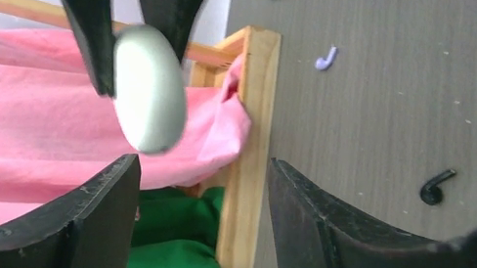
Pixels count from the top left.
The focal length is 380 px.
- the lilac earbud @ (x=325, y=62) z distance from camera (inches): 17.6
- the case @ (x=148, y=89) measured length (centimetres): 4.4
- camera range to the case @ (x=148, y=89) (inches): 4.8
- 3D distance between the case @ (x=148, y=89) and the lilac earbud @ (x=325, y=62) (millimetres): 367
